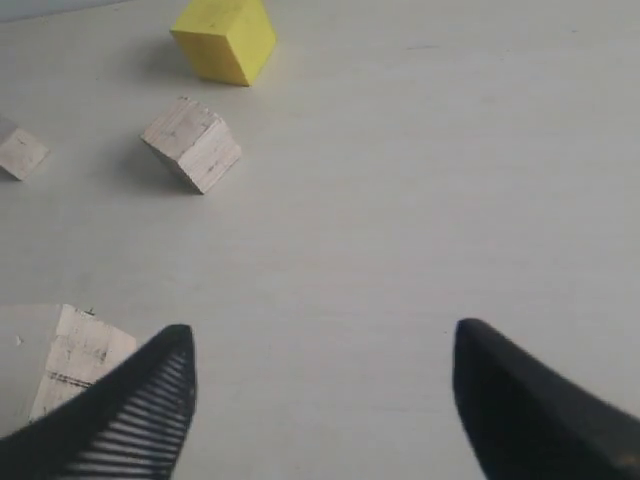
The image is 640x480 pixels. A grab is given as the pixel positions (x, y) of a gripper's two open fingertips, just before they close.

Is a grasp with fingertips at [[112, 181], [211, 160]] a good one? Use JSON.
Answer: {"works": false, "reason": "finger_hits_object"}

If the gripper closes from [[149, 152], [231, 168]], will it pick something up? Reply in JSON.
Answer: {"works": true}

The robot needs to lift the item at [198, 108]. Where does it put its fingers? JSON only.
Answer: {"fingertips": [[170, 183], [230, 123]]}

